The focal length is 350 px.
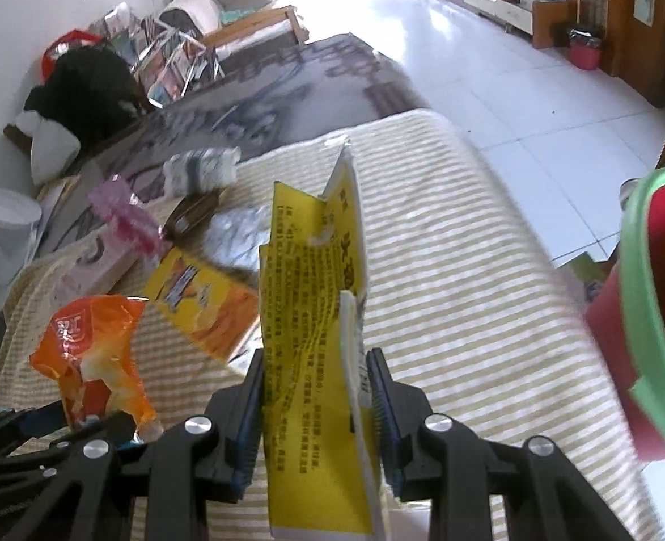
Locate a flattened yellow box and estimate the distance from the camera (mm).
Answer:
(310, 323), 110 mm

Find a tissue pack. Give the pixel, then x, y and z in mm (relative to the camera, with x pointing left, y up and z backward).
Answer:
(202, 170), at (129, 100, -322)

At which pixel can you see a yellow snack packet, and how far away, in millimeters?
(208, 301), 260 millimeters

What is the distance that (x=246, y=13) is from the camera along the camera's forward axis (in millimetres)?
2017

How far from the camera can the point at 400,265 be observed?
271mm

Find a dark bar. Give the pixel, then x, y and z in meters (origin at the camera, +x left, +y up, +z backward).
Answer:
[191, 213], at (0.147, 0.060, -0.342)

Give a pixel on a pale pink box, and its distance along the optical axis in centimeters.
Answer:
[94,267], 32.3 centimeters

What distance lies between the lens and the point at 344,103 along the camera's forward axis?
1.392 feet

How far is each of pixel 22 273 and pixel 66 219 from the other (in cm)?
13.7

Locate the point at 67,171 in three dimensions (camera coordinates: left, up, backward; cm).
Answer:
(63.7, 24.2, -64.2)

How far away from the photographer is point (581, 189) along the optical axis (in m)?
1.088

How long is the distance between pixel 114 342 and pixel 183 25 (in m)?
2.007

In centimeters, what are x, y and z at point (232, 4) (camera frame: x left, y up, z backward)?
(82.5, 228.1, -226.2)

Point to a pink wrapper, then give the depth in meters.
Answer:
(128, 216), 0.331 meters

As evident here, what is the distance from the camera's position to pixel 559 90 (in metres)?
1.419

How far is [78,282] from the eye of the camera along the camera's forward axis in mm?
308

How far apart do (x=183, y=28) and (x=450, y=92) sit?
1.501 meters

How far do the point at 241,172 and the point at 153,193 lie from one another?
0.152 metres

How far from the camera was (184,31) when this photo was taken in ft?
4.830

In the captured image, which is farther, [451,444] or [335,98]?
[335,98]

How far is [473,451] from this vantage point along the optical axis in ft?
0.215

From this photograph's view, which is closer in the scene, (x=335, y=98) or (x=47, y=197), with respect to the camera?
(x=335, y=98)

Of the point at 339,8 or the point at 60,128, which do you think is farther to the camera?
the point at 339,8
